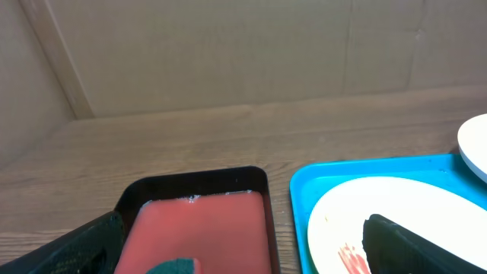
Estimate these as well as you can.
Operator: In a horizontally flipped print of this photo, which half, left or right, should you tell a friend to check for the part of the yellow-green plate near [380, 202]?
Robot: left
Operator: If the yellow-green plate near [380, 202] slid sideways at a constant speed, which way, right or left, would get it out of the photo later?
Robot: left
